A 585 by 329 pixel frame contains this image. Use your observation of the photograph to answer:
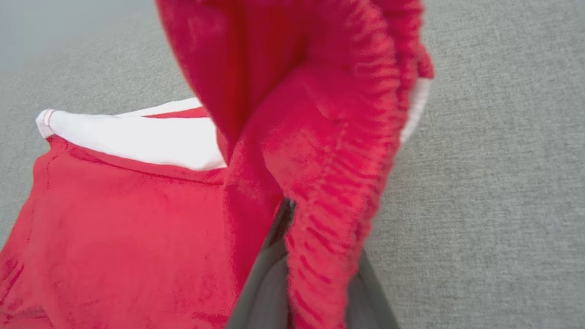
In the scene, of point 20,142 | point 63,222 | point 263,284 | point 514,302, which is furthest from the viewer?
point 20,142

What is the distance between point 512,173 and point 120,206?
0.689ft

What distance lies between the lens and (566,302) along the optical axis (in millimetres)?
105

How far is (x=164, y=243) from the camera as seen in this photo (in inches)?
6.43

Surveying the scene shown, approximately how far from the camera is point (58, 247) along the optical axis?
184 mm

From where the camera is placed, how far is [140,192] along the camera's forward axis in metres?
0.18

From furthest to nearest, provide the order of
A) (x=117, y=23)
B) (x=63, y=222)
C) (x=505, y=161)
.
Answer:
(x=117, y=23) → (x=63, y=222) → (x=505, y=161)

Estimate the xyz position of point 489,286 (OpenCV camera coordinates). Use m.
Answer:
(0.079, 0.048, 0.116)

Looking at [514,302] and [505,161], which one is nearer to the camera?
[514,302]

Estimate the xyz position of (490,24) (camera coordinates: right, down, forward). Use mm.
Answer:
(111, -78, 168)

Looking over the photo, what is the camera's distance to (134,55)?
288mm

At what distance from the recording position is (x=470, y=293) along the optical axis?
0.384 ft

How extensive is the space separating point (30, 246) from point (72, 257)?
4.1 centimetres

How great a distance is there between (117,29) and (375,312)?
1.282 feet

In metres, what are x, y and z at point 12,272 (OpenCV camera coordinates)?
(-0.179, 0.069, 0.188)

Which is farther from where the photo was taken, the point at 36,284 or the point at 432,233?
the point at 36,284

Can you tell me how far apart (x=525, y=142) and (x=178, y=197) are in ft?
0.58

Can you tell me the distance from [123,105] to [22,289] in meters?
0.14

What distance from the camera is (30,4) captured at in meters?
0.65

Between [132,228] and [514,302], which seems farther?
[132,228]

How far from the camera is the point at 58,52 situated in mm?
367

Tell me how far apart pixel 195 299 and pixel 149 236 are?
0.155ft

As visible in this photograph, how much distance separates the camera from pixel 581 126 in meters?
0.13
